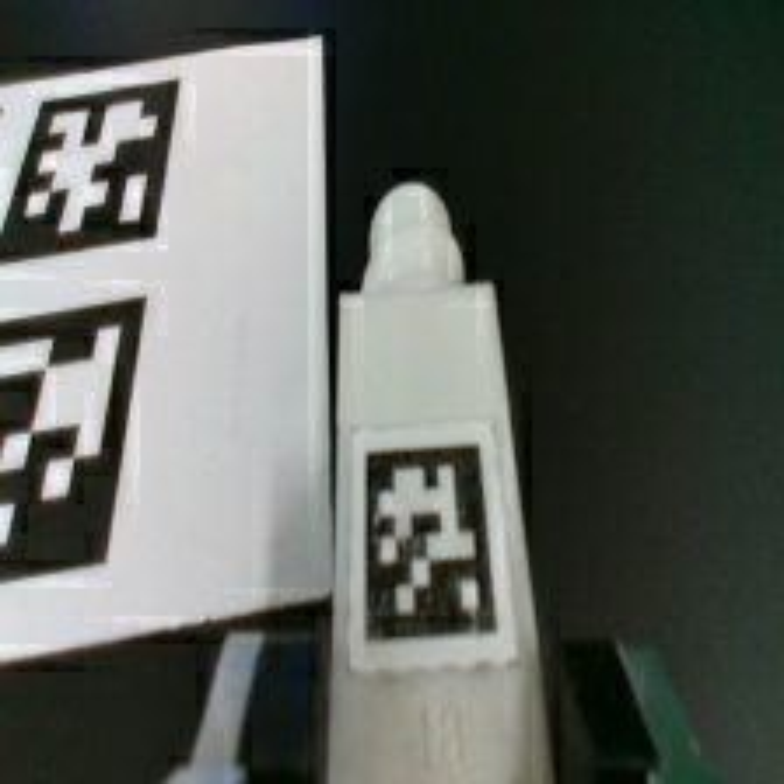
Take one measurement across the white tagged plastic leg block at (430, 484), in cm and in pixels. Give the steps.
Actual size ≈ 2.6 cm
Edges: (341, 484), (516, 484)
Apparent size = 516 − 341 = 175 px
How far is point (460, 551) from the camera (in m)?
0.078
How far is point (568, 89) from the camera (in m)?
0.187
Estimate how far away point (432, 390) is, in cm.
8.9
